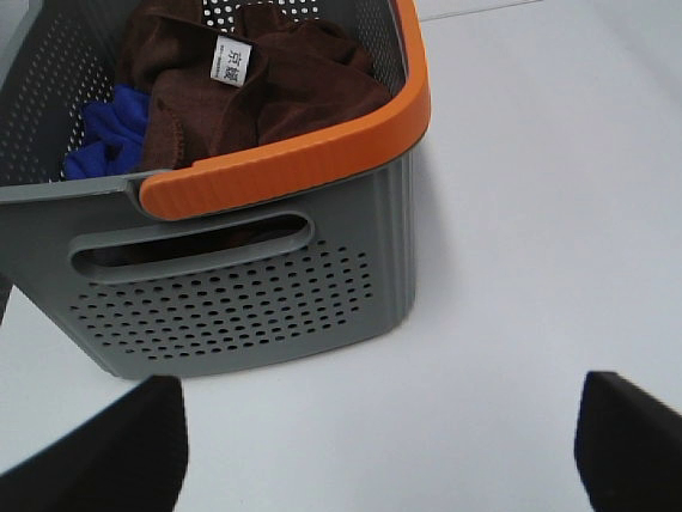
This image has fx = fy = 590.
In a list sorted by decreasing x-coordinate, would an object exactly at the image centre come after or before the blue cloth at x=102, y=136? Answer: Before
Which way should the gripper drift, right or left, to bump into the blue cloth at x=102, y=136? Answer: Left
